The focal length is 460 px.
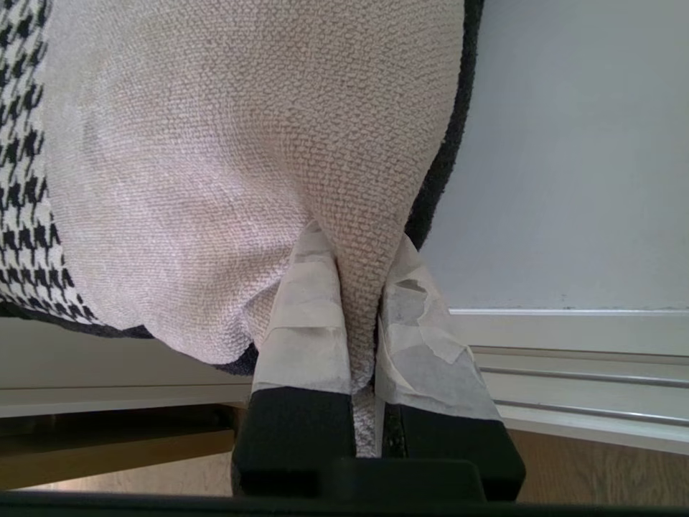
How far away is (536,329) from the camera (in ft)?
2.037

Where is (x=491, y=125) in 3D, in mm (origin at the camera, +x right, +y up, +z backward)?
(213, 196, -701)

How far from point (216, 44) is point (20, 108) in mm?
128

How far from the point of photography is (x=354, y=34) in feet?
0.397

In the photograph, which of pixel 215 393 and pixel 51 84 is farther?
pixel 215 393

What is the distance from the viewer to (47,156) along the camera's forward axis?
0.181 m

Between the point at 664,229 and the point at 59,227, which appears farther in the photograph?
the point at 664,229

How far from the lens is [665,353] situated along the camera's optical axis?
0.548 metres

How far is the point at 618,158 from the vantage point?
0.607 m

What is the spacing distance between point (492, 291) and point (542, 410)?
16.1 cm

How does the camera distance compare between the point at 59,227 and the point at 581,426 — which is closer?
the point at 59,227

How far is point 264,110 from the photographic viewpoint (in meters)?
0.125

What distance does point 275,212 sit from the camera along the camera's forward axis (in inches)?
5.32

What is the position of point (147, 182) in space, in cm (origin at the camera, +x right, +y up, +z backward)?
(-6.6, 2.5, -14.9)

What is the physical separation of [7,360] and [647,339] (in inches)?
28.23

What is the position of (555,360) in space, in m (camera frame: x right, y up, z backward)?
(0.262, -0.127, -0.604)

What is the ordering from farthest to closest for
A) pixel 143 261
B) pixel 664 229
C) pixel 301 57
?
pixel 664 229 → pixel 143 261 → pixel 301 57

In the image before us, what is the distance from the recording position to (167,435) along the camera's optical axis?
0.780 m

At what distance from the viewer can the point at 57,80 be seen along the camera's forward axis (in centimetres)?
17.5

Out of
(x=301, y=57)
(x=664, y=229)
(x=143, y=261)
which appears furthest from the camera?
(x=664, y=229)

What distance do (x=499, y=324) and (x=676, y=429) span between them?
0.704 ft

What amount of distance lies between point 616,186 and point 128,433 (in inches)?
31.50

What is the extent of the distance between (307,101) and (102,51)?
89mm
